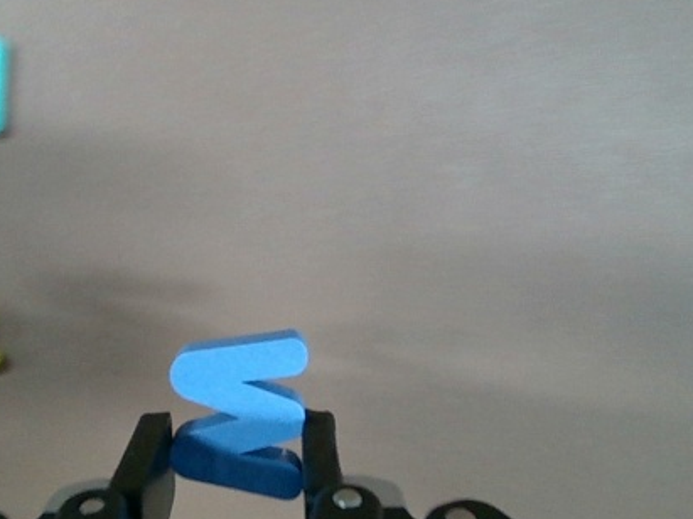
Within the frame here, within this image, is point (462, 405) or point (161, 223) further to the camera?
point (462, 405)

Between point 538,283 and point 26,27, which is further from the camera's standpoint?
point 538,283

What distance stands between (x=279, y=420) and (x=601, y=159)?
0.160 meters

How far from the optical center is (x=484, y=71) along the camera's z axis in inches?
9.30

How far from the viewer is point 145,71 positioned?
21.9cm

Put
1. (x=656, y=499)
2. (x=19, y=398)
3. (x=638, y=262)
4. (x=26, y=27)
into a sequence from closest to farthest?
(x=26, y=27) → (x=19, y=398) → (x=638, y=262) → (x=656, y=499)

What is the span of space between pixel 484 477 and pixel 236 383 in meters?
0.144

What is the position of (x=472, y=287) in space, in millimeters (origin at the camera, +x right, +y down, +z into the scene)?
(46, 10, 251)

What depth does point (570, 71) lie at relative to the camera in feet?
0.790

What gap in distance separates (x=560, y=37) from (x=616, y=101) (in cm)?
3.2

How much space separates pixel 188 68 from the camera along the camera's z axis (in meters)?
0.221

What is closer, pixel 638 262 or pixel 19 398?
pixel 19 398

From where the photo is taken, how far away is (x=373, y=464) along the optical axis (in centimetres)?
25.9

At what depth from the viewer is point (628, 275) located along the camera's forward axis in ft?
0.848

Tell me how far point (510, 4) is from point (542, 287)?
105 mm

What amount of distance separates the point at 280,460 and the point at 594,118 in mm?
169

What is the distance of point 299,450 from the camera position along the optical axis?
8.52 inches

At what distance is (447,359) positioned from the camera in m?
0.255

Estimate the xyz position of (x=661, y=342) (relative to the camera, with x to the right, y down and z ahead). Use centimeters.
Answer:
(12.0, 3.1, 26.6)

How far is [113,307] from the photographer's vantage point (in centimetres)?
23.3

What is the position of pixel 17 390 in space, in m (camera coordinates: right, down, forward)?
(-0.121, 0.049, 0.233)

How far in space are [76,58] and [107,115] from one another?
22 mm

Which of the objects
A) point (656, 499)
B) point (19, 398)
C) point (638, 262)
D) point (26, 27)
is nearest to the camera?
point (26, 27)
